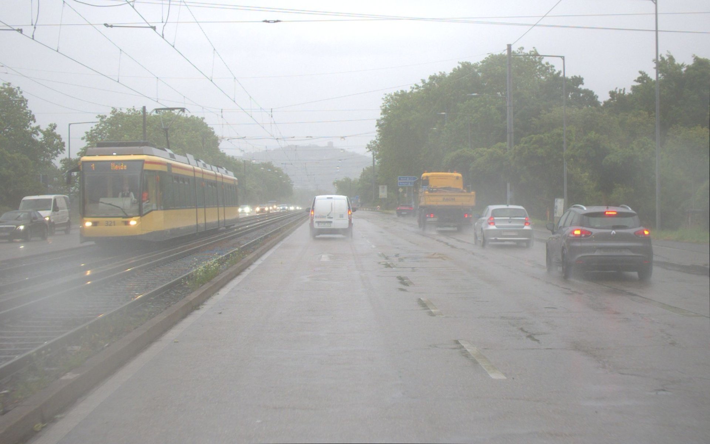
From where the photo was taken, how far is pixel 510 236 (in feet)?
136

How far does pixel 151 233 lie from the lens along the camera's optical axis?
40223 mm

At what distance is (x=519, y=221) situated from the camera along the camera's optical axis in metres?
41.4

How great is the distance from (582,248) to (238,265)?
24.0 ft

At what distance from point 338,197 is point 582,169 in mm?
20939

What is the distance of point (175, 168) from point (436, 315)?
87.0ft

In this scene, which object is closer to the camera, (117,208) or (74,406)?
(74,406)

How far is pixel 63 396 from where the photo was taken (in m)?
9.14

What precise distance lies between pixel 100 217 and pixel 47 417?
106 ft

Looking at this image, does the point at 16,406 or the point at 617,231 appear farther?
the point at 617,231

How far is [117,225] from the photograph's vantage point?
39959 mm

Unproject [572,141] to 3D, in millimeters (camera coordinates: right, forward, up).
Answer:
(11356, 65539, 3918)

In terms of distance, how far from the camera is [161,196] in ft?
136

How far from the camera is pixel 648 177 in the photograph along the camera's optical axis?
53850 mm

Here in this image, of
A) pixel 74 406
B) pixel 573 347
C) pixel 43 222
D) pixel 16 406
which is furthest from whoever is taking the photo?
pixel 43 222

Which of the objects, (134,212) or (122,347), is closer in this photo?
(122,347)

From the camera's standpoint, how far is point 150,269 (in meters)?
28.6

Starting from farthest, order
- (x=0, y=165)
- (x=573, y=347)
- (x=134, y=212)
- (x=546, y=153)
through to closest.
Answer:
(x=0, y=165), (x=546, y=153), (x=134, y=212), (x=573, y=347)

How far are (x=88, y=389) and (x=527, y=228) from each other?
32.6 m

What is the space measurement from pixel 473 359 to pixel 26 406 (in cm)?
430

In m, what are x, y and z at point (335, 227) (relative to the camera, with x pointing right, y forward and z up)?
(-0.67, 50.02, -0.39)

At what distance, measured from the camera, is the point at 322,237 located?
164ft

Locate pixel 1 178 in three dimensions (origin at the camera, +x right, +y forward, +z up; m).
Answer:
(-20.88, 75.31, 2.33)
